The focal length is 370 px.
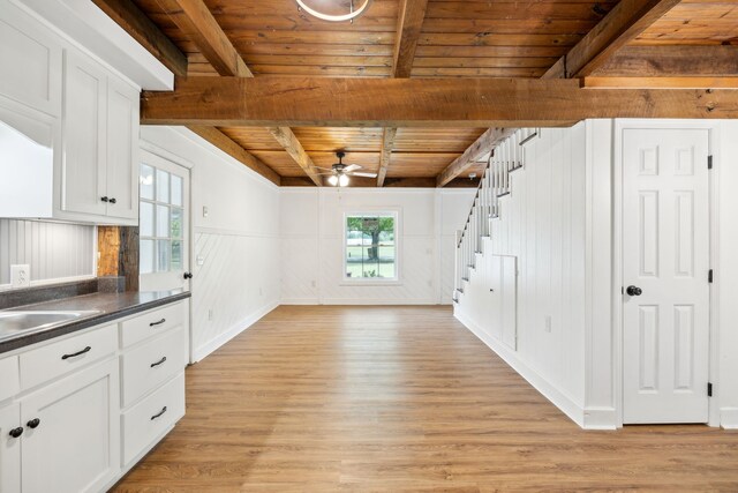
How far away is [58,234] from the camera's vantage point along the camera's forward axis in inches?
93.2

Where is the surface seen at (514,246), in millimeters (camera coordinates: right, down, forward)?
(1547, 0, 3881)

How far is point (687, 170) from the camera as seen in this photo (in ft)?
8.63

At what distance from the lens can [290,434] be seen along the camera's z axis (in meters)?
2.49

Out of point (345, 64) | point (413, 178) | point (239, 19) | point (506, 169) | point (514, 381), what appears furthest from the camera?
point (413, 178)

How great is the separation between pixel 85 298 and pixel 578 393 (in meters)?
3.47

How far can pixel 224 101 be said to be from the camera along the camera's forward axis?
8.63 feet

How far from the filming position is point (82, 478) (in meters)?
1.65

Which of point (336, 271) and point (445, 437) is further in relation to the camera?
point (336, 271)

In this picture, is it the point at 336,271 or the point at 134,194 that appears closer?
the point at 134,194

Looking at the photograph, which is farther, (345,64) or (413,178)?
(413,178)

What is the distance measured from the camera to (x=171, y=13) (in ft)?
6.47

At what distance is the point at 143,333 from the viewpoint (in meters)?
2.08

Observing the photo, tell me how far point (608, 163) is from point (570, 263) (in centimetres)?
77

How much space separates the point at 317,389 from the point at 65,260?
6.92 ft

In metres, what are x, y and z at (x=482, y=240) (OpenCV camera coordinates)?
(1.55, -0.08, 4.99)

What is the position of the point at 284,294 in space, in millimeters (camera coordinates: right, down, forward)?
(-1789, 1022, 7727)

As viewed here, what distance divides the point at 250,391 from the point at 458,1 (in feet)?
10.7

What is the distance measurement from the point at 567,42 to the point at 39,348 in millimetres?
3420

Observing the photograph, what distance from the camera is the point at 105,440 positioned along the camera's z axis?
1805mm

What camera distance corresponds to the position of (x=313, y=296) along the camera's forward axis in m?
7.72

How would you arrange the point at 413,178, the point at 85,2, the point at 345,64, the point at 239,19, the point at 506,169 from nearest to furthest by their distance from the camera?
the point at 85,2, the point at 239,19, the point at 345,64, the point at 506,169, the point at 413,178

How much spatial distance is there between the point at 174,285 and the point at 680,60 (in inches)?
185
